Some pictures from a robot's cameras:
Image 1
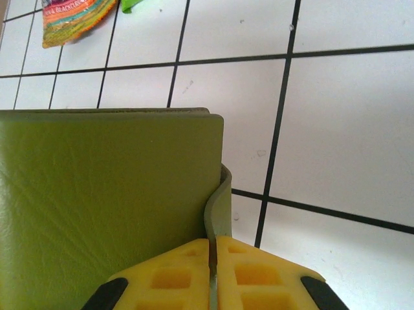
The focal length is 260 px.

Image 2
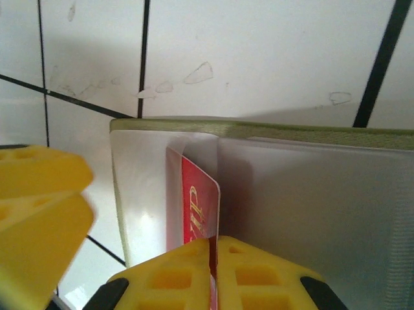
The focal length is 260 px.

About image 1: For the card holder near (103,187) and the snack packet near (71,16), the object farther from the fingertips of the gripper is the snack packet.
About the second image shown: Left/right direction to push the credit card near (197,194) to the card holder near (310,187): right.
